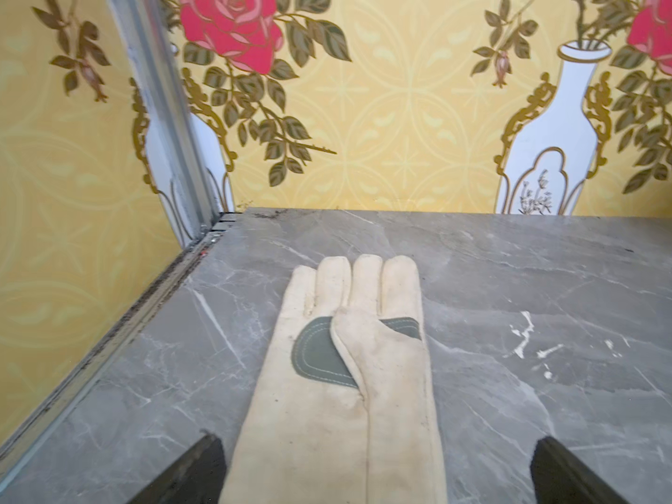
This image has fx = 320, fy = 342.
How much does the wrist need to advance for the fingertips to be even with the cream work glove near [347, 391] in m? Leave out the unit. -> 0.107
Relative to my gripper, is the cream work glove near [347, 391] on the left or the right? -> left
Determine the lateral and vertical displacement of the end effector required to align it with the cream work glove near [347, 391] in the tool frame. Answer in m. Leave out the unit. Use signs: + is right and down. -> [-0.018, 0.088]
